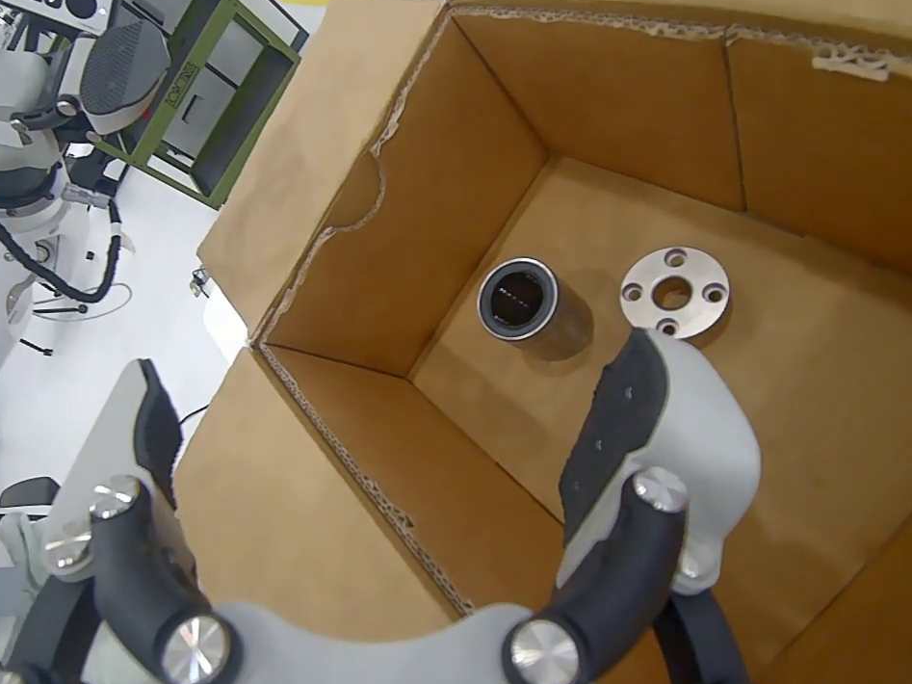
> Quick check: width of the hollow metal cylinder near (527, 307) in centimeters?
4.8
> What distance separates the hollow metal cylinder near (527, 307) from the camera in centimeters?
29.2
